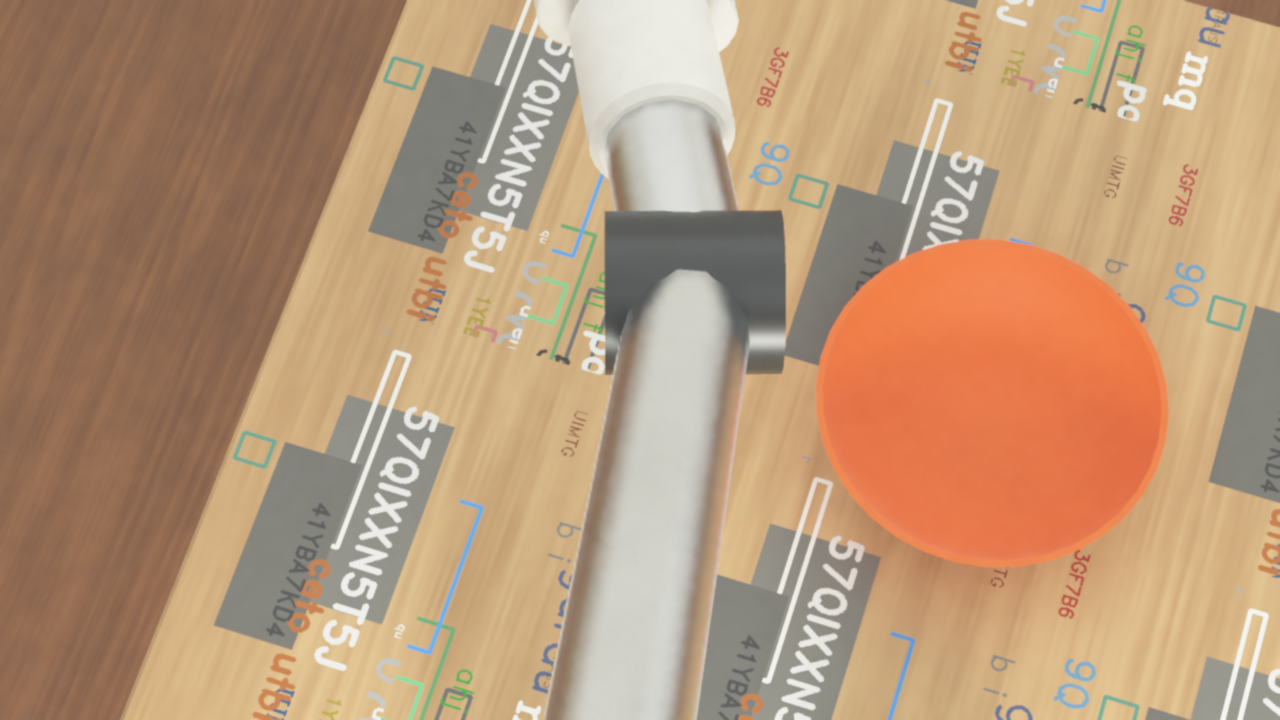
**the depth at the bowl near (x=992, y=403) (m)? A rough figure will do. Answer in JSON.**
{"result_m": 1.3}

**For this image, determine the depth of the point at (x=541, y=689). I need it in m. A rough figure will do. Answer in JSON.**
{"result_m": 1.3}

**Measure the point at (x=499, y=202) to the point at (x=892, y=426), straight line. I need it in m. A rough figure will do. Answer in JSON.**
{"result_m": 0.2}

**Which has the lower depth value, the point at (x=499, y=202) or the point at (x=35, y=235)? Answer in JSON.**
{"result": "point at (x=499, y=202)"}

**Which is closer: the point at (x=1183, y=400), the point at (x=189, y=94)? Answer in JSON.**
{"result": "point at (x=1183, y=400)"}

